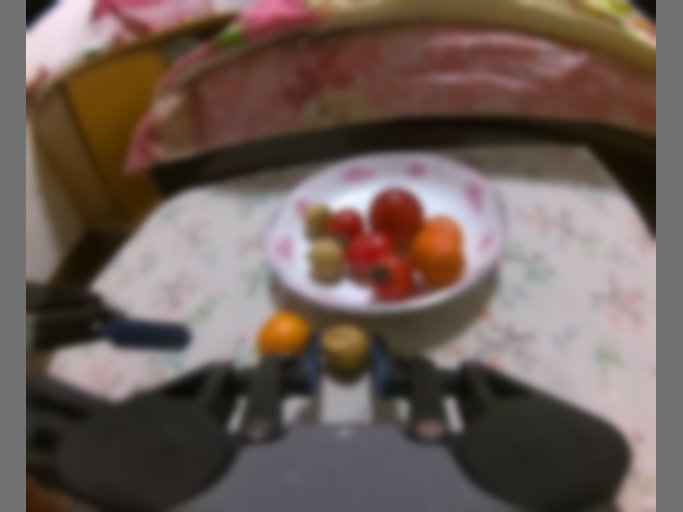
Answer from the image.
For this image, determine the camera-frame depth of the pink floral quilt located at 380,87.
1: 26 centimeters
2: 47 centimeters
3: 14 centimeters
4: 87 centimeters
1

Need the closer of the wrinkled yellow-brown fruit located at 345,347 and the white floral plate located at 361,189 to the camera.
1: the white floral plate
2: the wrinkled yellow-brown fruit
2

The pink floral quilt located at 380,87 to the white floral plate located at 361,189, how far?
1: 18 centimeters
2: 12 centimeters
2

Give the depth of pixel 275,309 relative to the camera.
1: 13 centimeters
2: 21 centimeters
2

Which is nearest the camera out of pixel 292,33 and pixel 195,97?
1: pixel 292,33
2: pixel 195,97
1

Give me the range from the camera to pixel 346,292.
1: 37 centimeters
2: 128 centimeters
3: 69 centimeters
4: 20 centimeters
4

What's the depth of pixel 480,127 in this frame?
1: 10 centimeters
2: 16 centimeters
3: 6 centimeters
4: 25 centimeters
4

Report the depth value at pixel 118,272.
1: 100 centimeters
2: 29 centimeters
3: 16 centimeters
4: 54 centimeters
2

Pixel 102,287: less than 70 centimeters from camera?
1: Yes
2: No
1

